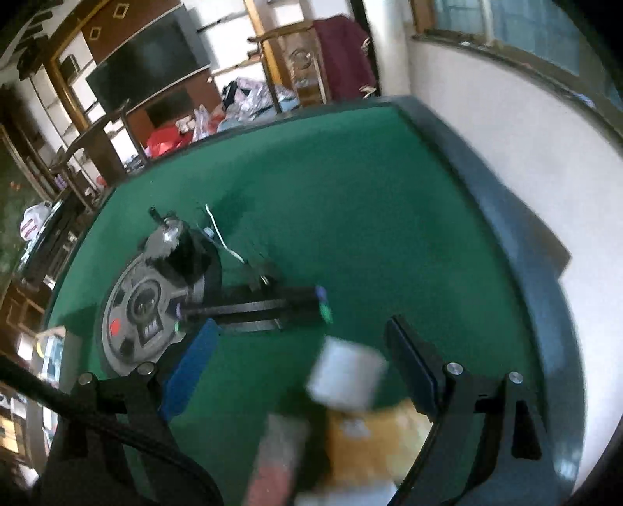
> What's the camera depth reading for the spot at column 308, row 259?
22.8 centimetres
> Find the depth of the spot at column 401, row 176.
26.4 centimetres
> What is the depth value of the spot at column 351, row 110?
41.6 centimetres
> Is the spot at column 359, row 458 nearer the camera than the spot at column 424, row 177, or is it the reverse?
the spot at column 359, row 458
> So which is further, the spot at column 106, row 236 or the spot at column 226, row 220?
the spot at column 106, row 236
> how far the spot at column 106, row 236 from the spot at column 401, row 176
55.5 centimetres
> How far would I have to move to get from the spot at column 424, row 177 to the spot at column 308, row 259 in a straight line?
17.7 centimetres
